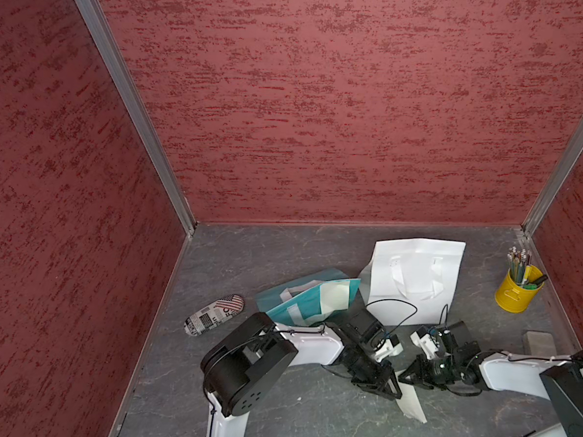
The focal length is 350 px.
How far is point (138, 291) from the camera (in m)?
0.97
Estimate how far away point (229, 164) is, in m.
1.08
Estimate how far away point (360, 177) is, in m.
1.10
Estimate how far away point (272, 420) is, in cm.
83.2
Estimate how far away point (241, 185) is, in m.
1.14
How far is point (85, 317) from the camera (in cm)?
76.9
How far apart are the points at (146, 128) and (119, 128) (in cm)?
8.1
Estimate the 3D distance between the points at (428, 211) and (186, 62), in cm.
82.2
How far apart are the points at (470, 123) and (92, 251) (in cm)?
98.5
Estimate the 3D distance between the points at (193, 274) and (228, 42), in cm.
65.4
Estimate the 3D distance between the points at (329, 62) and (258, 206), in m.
0.54
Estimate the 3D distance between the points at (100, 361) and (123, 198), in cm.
39.9
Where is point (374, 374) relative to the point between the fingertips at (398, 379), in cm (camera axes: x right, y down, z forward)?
-6.8, -4.3, -9.5
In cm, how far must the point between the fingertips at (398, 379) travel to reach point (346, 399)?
13.8
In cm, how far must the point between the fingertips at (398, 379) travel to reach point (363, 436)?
16.0
